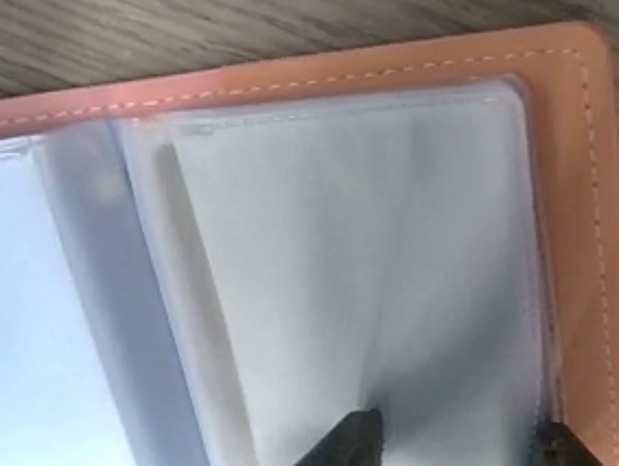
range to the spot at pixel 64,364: 154 millimetres.
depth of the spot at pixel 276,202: 140 millimetres.
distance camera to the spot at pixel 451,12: 129 millimetres.
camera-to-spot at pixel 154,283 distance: 150 millimetres.
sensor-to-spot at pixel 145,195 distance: 146 millimetres.
